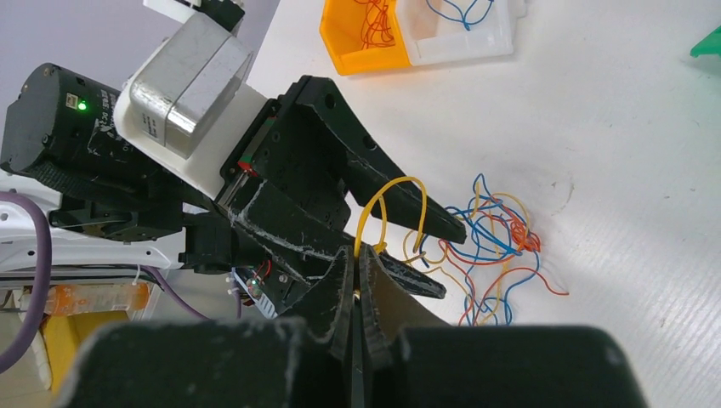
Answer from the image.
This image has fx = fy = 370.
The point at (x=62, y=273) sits 27 in from the camera.
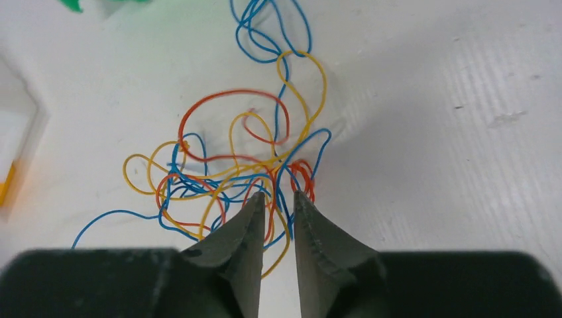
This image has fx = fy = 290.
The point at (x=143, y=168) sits 12 in from the camera.
